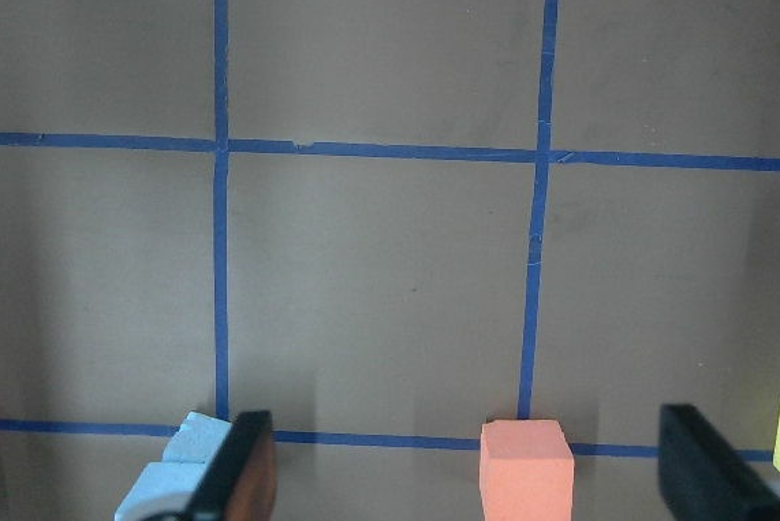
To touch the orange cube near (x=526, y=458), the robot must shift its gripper 6.9 centimetres right, 17.1 centimetres down and 29.1 centimetres forward.
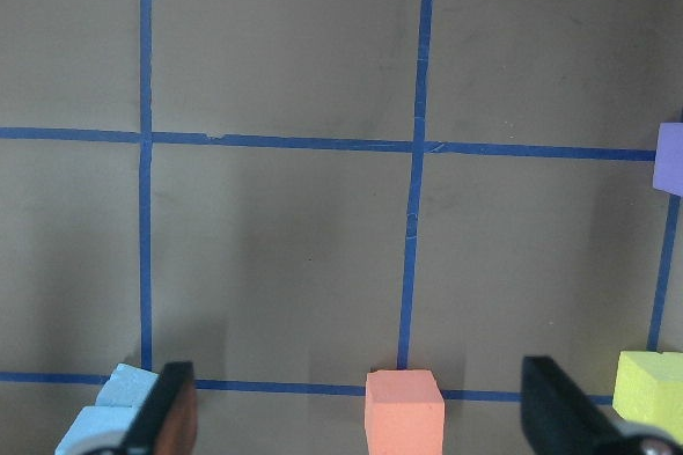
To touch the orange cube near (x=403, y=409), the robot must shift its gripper 6.4 centimetres right, 17.6 centimetres down and 28.9 centimetres forward.
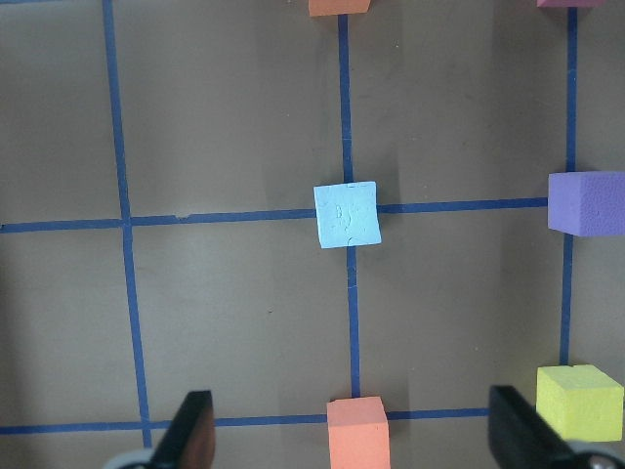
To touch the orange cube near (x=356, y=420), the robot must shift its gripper 3.2 centimetres right, 17.3 centimetres down and 30.2 centimetres forward.
